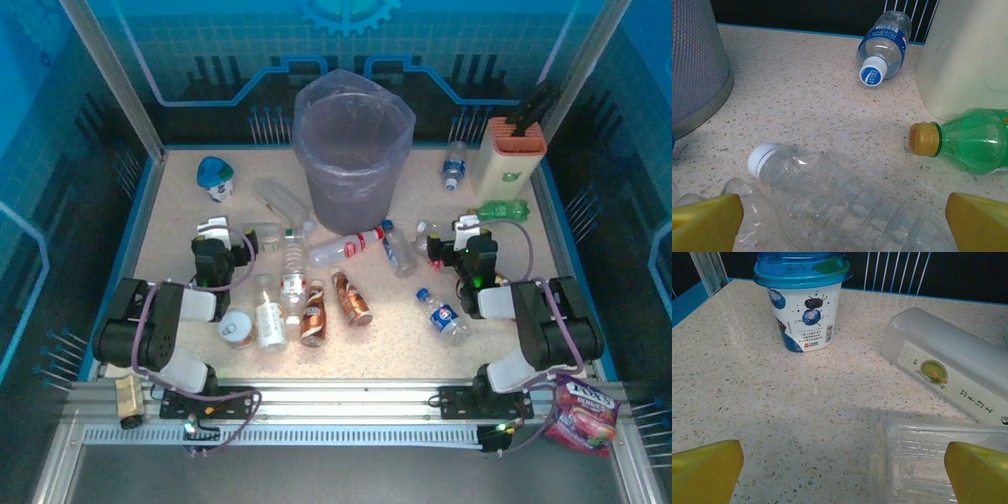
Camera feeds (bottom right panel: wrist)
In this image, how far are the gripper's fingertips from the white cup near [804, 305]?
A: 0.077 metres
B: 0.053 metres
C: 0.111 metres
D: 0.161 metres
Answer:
D
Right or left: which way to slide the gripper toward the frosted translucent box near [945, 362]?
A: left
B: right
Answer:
B
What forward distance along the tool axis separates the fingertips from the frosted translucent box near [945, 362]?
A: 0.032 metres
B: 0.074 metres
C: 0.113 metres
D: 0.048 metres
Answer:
C
